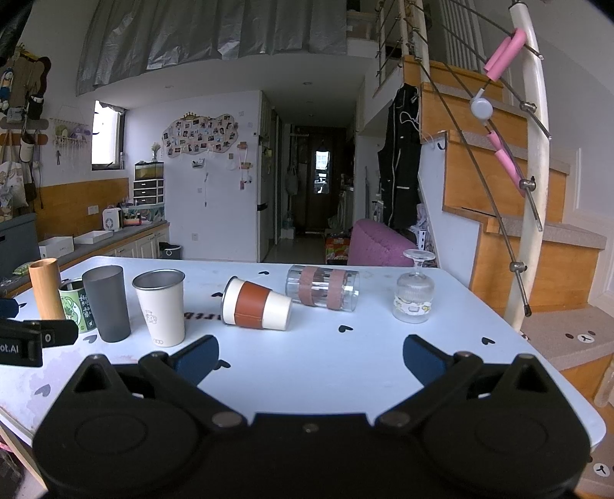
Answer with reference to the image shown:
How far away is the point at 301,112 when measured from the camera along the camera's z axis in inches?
135.45

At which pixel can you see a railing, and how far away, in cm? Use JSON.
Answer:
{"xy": [530, 192], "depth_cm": 42.0}

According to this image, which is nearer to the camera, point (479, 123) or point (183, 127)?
point (479, 123)

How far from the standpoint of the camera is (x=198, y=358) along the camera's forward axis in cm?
10.7

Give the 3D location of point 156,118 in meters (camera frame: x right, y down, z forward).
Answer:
(-1.776, -1.675, 2.563)

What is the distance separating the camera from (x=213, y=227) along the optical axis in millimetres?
2943

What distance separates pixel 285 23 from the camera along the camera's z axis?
4.967ft

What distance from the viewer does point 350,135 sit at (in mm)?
3898

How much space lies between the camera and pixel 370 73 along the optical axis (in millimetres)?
1810

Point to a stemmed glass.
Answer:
(415, 291)

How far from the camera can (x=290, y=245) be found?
404.3 centimetres

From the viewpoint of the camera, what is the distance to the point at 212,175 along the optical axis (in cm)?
278.4

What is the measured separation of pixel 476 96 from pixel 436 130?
509 mm

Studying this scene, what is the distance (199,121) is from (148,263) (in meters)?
2.523

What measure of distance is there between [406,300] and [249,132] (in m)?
2.741

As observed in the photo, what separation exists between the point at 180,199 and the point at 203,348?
3.174 meters

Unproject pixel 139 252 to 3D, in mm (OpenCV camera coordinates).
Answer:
(-1648, -129, 2353)

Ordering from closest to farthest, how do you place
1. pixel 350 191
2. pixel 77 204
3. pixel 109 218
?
pixel 77 204 → pixel 109 218 → pixel 350 191

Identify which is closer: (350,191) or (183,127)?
(183,127)
